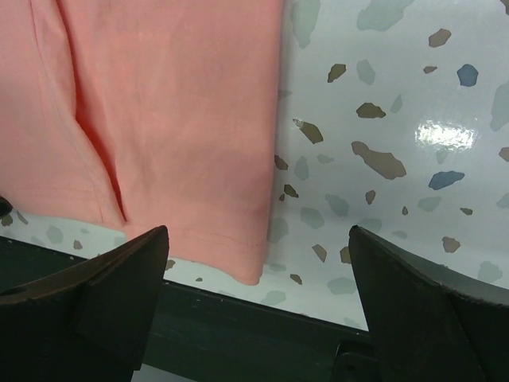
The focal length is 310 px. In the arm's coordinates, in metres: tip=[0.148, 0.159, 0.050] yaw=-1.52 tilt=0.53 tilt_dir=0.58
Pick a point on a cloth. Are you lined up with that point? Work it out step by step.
Cloth: pixel (138, 103)
Where the gripper would land: (278, 197)
Offset right in the image ≈ -0.084 m
Offset up in the image ≈ 0.052 m
Image right, in the arm's axes = (cos(yaw), sin(yaw)) = (cos(-1.52), sin(-1.52)) = (0.051, -0.999)
Image up, in the arm's axes = (-sin(yaw), cos(yaw)) = (0.999, 0.051)
Move = offset right * image right + offset up * image up = -0.084 * (0.051, -0.999) + 0.052 * (0.999, 0.051) = (0.048, 0.087) m
Target = tip + move = (0.148, 0.159) + (0.048, 0.087) = (0.196, 0.246) m
Distance to move = sqrt(0.048^2 + 0.087^2) = 0.099 m
Lined up (within 0.02 m)? 0.099 >= 0.02, so no
